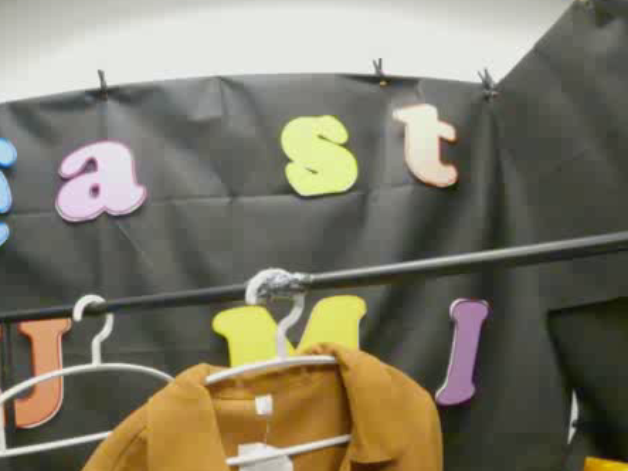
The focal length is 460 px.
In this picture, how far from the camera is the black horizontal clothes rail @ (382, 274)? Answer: Approximately 38.0 centimetres
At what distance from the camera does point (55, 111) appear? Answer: Approximately 103.9 centimetres
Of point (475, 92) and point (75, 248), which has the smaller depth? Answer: Point (75, 248)
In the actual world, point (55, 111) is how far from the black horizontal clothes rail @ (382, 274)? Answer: Approximately 105.8 centimetres
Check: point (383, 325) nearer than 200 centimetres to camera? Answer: Yes
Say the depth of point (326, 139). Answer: Approximately 109.0 centimetres
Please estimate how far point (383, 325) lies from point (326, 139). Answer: Approximately 49.9 centimetres
